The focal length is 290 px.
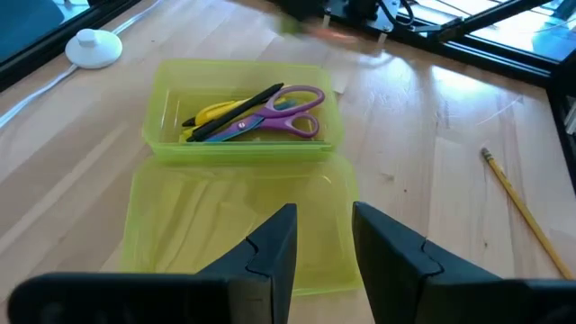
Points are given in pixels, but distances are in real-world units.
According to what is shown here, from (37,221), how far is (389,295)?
1.077 feet

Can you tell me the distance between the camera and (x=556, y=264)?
0.32 meters

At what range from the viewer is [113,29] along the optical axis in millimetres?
451

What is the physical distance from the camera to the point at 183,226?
286mm

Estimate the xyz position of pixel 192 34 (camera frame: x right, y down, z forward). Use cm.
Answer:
(-16.1, -21.3, 47.2)

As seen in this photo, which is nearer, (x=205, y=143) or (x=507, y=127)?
(x=205, y=143)

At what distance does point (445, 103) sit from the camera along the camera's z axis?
1.496ft

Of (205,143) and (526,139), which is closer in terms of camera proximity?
(205,143)

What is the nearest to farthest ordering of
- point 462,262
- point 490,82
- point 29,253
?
point 462,262
point 29,253
point 490,82

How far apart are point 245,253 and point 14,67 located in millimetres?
466

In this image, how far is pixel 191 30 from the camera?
0.48 m

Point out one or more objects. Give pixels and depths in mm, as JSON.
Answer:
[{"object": "black pen", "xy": [235, 114], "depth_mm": 355}, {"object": "supply box", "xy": [242, 135], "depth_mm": 355}]

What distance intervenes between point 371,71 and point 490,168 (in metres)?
0.23

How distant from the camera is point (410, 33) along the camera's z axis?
0.52 m

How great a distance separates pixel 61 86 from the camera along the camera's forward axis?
0.37 m

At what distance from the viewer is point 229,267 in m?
0.06

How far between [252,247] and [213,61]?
35.4 cm

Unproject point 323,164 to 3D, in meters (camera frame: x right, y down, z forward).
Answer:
(0.039, -0.001, 0.350)
